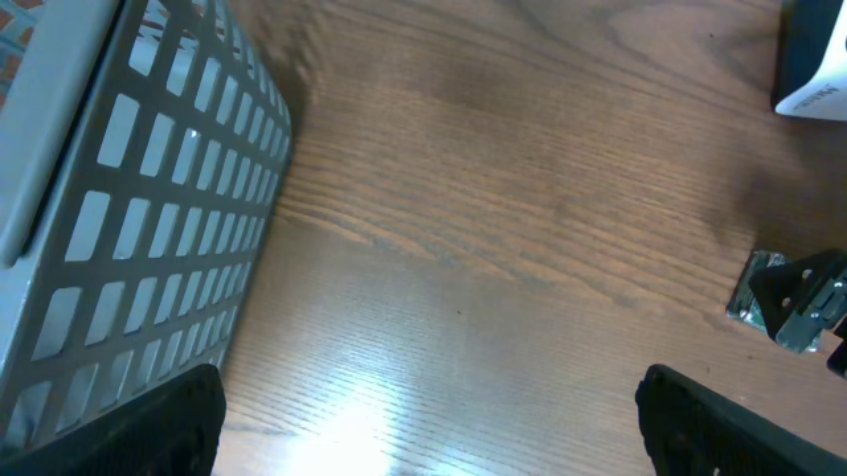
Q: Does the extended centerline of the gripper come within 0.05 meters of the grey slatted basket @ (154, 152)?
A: no
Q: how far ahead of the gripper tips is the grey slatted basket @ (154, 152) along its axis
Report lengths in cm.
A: 11.2
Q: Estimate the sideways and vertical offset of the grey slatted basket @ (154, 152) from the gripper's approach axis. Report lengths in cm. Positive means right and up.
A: -11.8, 2.4
